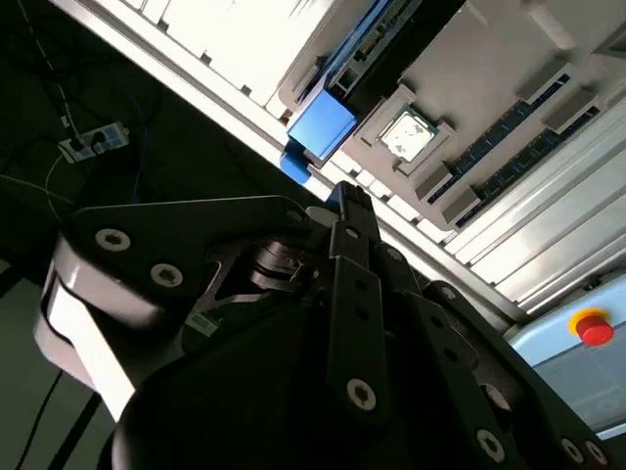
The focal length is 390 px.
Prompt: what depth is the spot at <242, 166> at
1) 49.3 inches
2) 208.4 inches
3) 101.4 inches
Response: 1) 49.3 inches

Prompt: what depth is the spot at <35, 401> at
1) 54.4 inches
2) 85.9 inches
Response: 1) 54.4 inches

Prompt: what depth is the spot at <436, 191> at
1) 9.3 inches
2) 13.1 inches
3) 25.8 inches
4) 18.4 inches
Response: 2) 13.1 inches

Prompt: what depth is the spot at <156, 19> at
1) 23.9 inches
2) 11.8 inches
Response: 2) 11.8 inches

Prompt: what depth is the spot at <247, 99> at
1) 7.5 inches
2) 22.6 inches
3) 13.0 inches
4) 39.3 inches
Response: 3) 13.0 inches

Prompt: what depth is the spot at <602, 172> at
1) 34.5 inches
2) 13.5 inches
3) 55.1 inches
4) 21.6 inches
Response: 2) 13.5 inches

